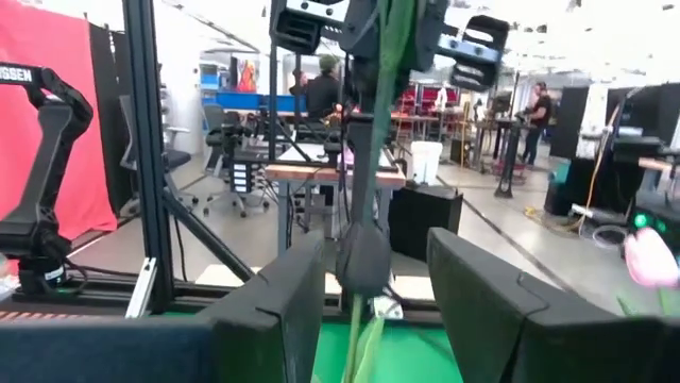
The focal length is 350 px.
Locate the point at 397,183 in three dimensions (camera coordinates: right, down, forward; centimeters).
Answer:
(31.5, -3.0, 183.2)

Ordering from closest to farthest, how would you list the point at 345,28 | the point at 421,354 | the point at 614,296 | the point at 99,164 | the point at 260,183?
the point at 345,28
the point at 421,354
the point at 260,183
the point at 614,296
the point at 99,164

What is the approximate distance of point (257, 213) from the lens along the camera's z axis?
11.326 ft

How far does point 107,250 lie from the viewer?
8.524ft

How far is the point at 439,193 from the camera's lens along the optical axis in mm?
2533

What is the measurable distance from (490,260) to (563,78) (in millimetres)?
5498

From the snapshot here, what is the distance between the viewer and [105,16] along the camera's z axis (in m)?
3.107

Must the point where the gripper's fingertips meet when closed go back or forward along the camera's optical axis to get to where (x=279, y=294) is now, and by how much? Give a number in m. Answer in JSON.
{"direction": "back", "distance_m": 0.043}

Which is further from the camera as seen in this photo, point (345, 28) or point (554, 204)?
point (554, 204)

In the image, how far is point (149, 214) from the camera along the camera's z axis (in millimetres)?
583

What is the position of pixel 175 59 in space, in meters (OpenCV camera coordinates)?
(-2.043, -1.631, 4.296)

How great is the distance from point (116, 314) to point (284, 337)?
0.694m

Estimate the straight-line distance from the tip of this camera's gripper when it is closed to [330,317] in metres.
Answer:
0.550

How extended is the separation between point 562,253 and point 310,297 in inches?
135.38

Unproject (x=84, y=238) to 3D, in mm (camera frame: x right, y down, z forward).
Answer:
(-2080, 407, 2793)

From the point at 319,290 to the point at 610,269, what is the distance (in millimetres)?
3380

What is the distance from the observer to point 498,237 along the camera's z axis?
319.6 cm

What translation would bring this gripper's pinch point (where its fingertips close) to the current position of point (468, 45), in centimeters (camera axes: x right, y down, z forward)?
(9.1, -13.2, 16.0)

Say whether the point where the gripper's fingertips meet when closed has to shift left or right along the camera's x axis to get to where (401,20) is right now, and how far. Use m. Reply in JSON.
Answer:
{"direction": "right", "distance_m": 0.030}

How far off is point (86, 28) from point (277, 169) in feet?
7.753

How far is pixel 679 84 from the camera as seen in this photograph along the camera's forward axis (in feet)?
9.739

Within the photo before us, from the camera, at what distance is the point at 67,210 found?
2704mm

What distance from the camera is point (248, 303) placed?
6.2 centimetres

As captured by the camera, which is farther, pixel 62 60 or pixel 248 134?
pixel 62 60

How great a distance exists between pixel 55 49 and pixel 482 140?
5.132m

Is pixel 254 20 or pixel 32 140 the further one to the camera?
pixel 254 20

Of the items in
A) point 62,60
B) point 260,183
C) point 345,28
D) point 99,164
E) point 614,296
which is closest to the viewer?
point 345,28
